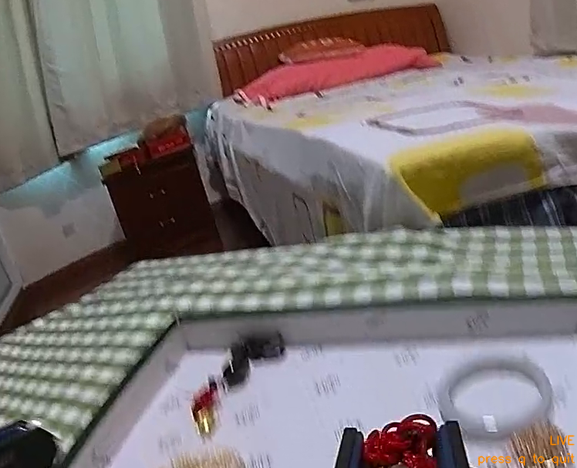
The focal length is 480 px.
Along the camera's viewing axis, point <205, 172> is 8.3 feet out.
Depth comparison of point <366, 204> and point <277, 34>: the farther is point <277, 34>.
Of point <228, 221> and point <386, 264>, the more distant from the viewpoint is point <228, 221>.
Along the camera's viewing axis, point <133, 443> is 1.0 feet out.
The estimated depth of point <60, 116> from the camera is 7.2 feet.
